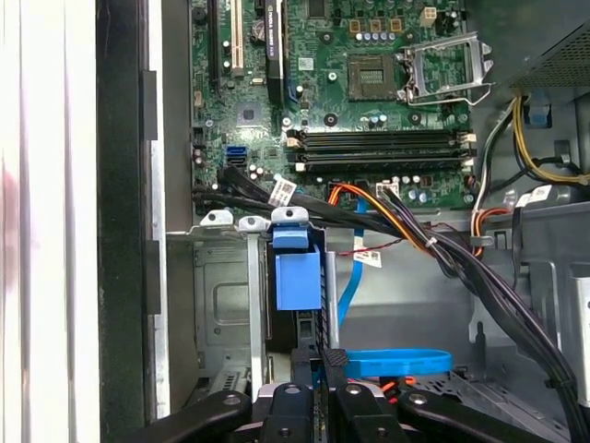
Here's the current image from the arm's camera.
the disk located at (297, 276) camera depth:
6.7 inches.
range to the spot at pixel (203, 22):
12.5 inches.
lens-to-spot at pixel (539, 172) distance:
11.3 inches.
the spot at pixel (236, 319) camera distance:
12.5 inches.
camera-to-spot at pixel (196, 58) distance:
12.5 inches.
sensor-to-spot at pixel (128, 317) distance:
5.9 inches.
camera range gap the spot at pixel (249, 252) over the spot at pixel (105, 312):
0.9 inches.
